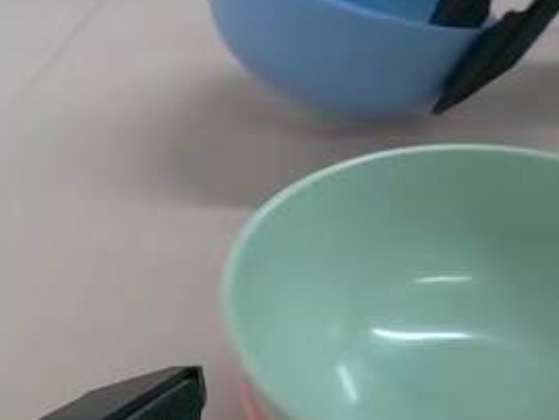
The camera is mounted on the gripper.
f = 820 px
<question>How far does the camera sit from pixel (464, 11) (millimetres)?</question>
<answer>Roughly 361 millimetres.</answer>
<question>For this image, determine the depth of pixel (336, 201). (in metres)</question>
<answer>Around 0.251 metres.</answer>
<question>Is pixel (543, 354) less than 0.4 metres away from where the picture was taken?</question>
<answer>Yes</answer>
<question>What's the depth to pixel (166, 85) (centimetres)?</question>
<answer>Its depth is about 45.7 centimetres.</answer>
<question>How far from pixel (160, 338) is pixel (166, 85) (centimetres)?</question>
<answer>I get 19.7 centimetres.</answer>
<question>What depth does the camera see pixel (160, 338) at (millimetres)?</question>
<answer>Depth: 294 millimetres.</answer>
